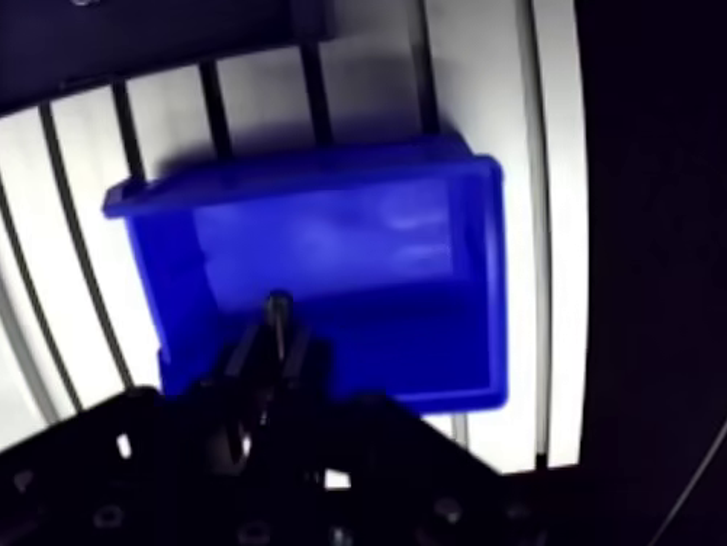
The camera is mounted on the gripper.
Compute the depth of the spot at (x=517, y=288) in camera coordinates. Measure in centimeters. Return JSON.
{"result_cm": 27.9}
Answer this for the image: the spot at (x=717, y=339) closer to the camera than the spot at (x=51, y=343)? Return JSON.
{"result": false}
What is the Euclidean distance between the spot at (x=482, y=311) and the spot at (x=633, y=164)? Measure in centimeters. Return JSON.
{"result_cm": 104.5}
Please tell me the depth of the spot at (x=238, y=186) as seen from the camera. Measure in centimeters. Return JSON.
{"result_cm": 20.1}
Let me know the depth of the spot at (x=633, y=164). Measure in centimeters. Return JSON.
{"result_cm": 110.2}
From where this photo was taken, how far away is the spot at (x=482, y=311)? Measure in centimeters. Return JSON.
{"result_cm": 24.4}
Where along the depth axis is the spot at (x=380, y=355), counting from the camera? Measure in centimeters. Return JSON.
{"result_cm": 25.6}
Taking depth into account, what's the distance between the spot at (x=517, y=288) and the spot at (x=238, y=186)? Measure in centimeters. Return JSON.
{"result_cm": 15.3}
